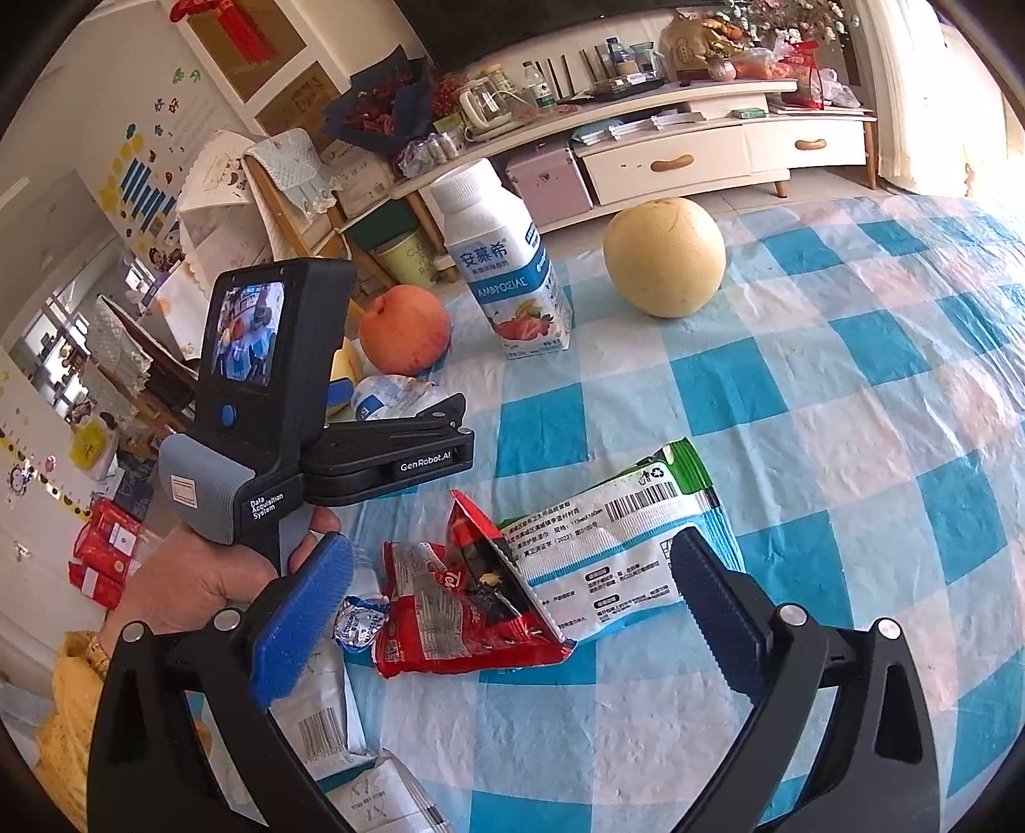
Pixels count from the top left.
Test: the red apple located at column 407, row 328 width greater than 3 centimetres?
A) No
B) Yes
B
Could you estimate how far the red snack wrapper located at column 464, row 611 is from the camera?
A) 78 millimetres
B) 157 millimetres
B
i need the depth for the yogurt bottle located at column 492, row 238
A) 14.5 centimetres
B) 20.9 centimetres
B
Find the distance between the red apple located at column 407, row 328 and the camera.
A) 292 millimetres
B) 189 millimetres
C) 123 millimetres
A
